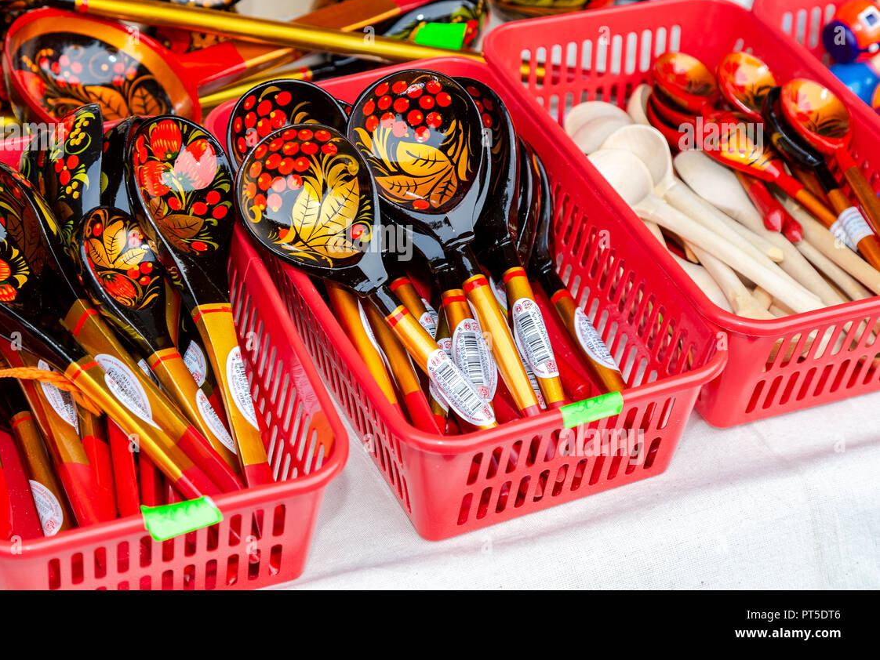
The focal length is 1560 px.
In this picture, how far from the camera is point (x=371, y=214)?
I'd say 75.8 centimetres.

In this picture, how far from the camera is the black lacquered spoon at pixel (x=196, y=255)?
I'd say 75.3 centimetres.

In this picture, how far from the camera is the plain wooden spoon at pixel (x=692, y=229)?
I'd say 81.9 centimetres.

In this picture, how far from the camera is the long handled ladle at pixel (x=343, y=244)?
I'd say 74.9 centimetres.

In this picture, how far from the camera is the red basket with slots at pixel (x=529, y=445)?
I'd say 69.0 centimetres.

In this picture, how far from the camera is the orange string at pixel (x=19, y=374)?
I'd say 69.5 centimetres.

